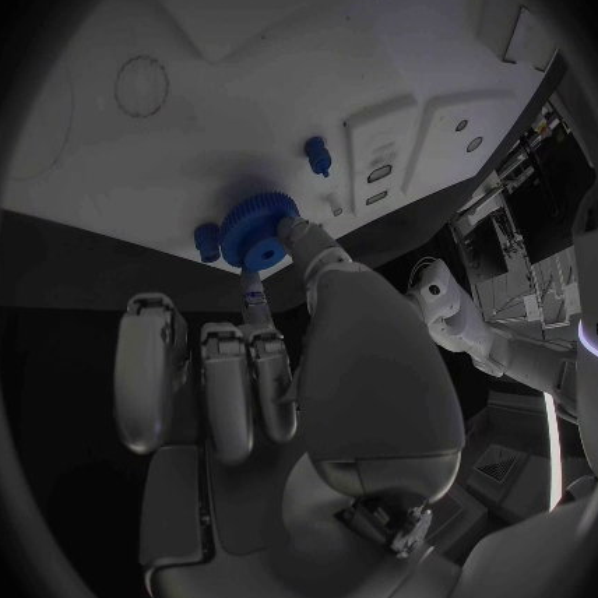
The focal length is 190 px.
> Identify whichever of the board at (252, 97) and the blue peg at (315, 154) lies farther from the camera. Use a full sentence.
Given the board at (252, 97) and the blue peg at (315, 154), the farther one from the lens is the blue peg.
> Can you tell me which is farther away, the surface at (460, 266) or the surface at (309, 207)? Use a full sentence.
Of the surface at (460, 266) and the surface at (309, 207), the one with the larger depth is the surface at (460, 266).
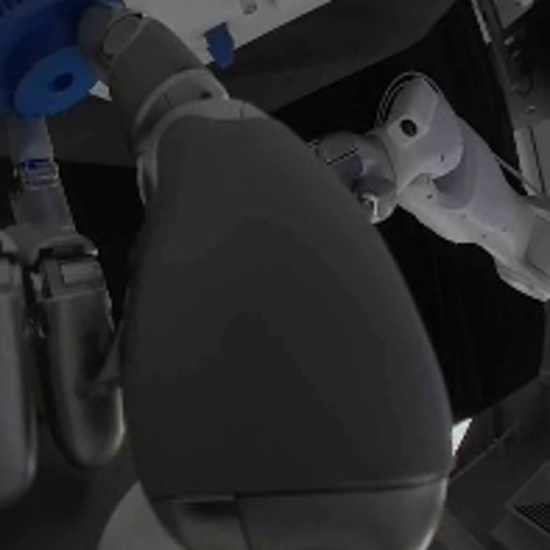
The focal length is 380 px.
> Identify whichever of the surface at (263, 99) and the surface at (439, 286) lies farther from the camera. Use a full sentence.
Given the surface at (263, 99) and the surface at (439, 286), the farther one from the lens is the surface at (439, 286).
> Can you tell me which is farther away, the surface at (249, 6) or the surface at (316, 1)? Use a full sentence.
Of the surface at (249, 6) and the surface at (316, 1), the one with the larger depth is the surface at (316, 1).
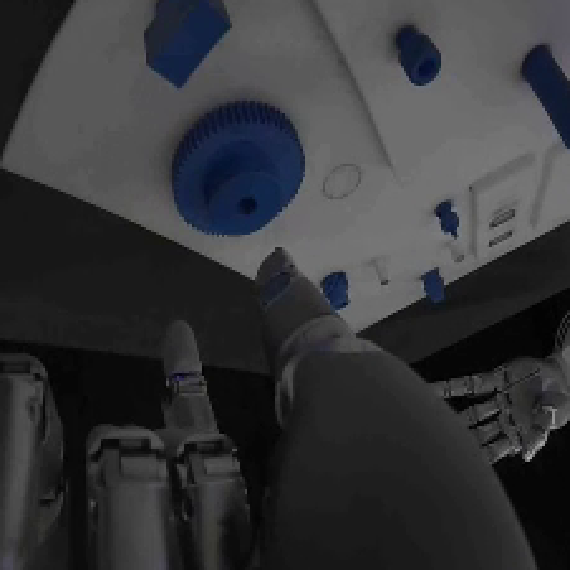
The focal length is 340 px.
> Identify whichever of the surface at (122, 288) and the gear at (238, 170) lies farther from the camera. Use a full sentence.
Given the surface at (122, 288) and the gear at (238, 170), the farther one from the lens is the surface at (122, 288).
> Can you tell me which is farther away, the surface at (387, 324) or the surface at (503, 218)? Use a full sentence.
Of the surface at (387, 324) and the surface at (503, 218), the one with the larger depth is the surface at (387, 324).
